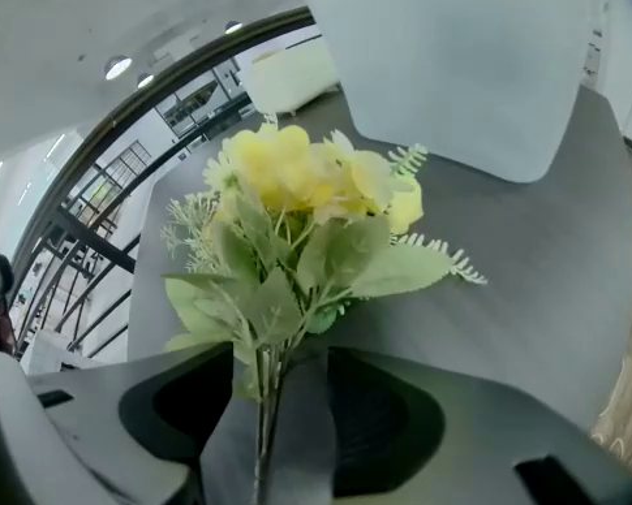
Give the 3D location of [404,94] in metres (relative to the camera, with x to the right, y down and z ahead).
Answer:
(0.085, -0.140, 0.145)

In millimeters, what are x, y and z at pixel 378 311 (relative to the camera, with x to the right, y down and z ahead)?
(39, 36, 119)

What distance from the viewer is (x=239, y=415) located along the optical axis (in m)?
0.106

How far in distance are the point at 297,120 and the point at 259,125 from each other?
11.1 centimetres

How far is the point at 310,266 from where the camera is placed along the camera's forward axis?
8.9 cm

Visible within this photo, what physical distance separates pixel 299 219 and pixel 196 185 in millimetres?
330

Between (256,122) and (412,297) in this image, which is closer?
(412,297)

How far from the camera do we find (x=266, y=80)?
11.61 inches

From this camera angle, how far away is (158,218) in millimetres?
302

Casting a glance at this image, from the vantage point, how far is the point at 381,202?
0.339 feet

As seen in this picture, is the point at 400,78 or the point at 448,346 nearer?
the point at 448,346

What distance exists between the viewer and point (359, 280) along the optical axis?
93mm

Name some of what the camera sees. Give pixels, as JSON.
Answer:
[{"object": "clear plastic basket", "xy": [455, 44]}]

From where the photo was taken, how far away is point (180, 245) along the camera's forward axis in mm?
226

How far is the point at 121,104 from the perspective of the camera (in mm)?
325

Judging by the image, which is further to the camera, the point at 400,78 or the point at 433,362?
the point at 400,78

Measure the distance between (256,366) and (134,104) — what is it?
753mm

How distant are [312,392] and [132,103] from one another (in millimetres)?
789
